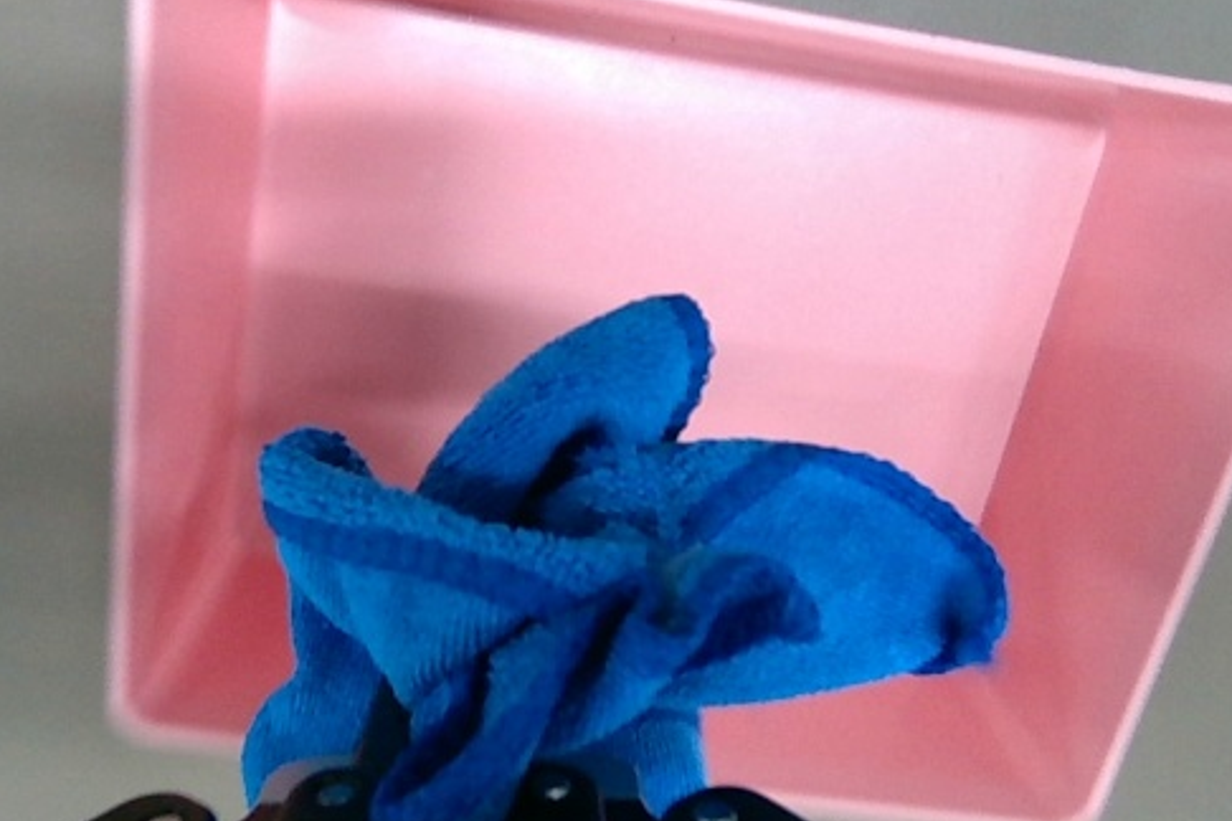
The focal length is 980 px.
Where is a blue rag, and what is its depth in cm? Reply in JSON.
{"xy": [589, 579], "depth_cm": 11.5}
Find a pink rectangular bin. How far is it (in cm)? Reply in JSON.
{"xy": [1022, 274], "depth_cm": 35.6}
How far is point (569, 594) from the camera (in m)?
0.115
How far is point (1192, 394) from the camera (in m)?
0.294
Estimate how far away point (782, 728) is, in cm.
34.5
